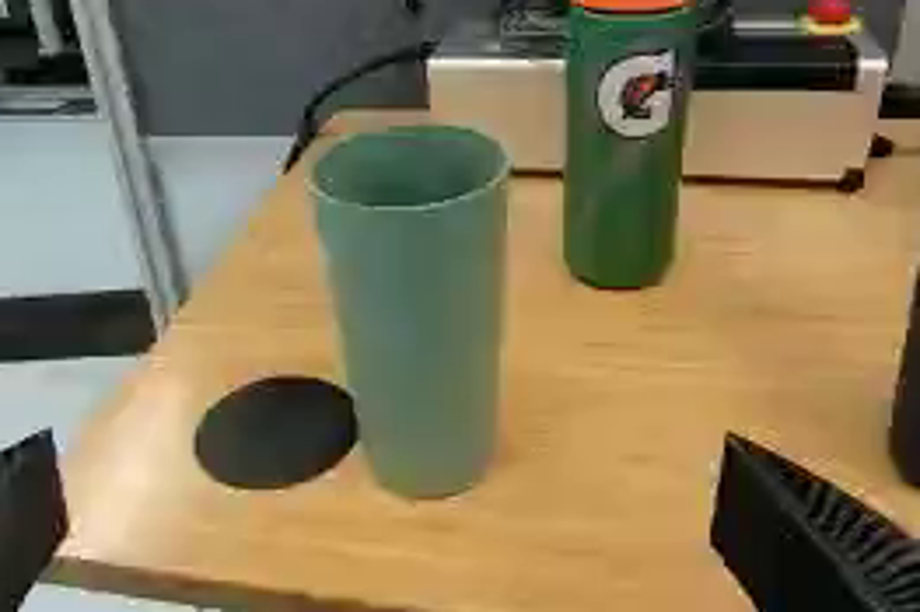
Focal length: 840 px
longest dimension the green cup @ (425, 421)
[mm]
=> about 176 mm
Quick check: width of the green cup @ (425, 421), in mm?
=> about 72 mm
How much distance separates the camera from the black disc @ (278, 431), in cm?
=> about 46.0 cm
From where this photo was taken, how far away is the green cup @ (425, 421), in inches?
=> about 15.0 in
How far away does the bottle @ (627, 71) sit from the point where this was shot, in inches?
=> about 18.8 in
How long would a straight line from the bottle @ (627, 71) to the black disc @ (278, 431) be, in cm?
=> about 28.3 cm
